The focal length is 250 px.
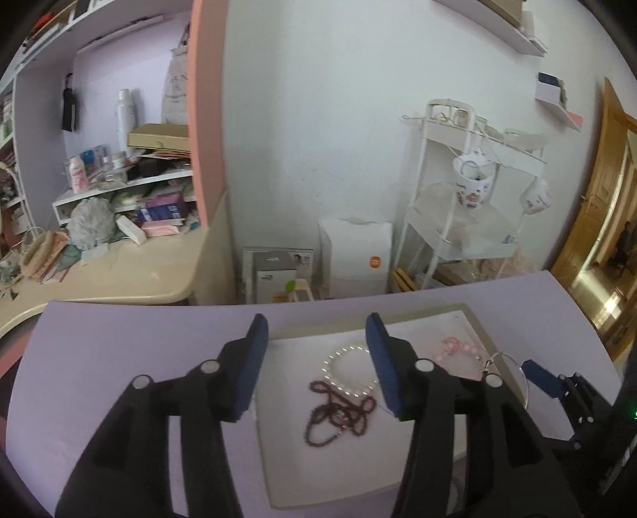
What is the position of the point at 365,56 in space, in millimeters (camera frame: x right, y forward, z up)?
(134, 499, 571)

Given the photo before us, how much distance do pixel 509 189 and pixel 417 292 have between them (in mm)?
965

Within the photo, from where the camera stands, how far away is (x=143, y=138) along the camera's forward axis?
40.5cm

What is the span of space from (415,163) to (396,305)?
59.0 cm

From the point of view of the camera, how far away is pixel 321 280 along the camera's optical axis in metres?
0.91

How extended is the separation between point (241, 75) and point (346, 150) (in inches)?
14.98

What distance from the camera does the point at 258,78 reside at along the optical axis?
50.5 cm

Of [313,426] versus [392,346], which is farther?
[313,426]

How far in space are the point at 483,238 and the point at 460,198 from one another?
13.6 cm

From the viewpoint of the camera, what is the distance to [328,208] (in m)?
0.79

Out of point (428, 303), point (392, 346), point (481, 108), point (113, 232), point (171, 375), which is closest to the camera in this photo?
point (392, 346)

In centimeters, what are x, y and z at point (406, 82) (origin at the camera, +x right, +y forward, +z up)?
(26.6, 55.6, 53.4)

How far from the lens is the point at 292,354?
0.853ft

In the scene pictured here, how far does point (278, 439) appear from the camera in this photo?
7.22 inches

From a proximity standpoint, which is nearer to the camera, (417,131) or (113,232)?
(113,232)

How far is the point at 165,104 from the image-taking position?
0.45 m

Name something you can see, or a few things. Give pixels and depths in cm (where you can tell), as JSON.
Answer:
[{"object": "tray", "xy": [339, 478]}, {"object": "dark necklace", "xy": [339, 414]}, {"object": "cluttered desk", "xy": [119, 274], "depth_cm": 34.7}, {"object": "pearl bracelet", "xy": [330, 366]}, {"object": "white trolley", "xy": [457, 199], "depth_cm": 49.4}, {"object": "bangle", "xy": [517, 366]}]

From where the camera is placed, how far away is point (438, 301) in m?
0.35
